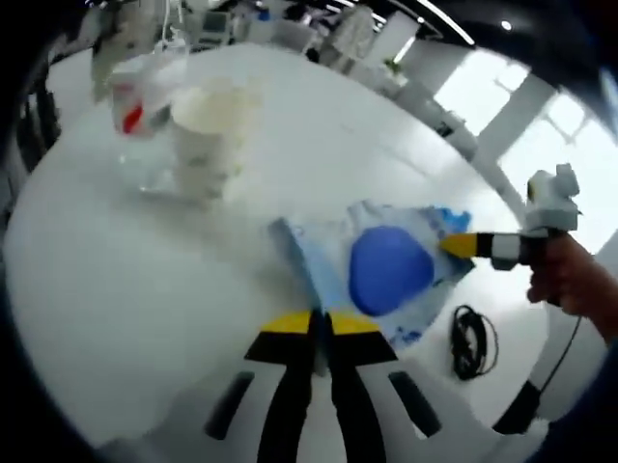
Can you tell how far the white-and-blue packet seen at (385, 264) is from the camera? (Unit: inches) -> roughly 6.9 inches
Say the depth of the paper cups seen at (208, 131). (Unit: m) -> roughly 0.095 metres
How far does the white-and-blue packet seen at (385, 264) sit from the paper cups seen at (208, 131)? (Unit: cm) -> roughly 17.2 centimetres
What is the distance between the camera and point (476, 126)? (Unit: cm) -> roughly 215.9 centimetres
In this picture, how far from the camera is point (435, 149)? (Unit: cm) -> roughly 61.7 centimetres
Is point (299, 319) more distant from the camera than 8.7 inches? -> no
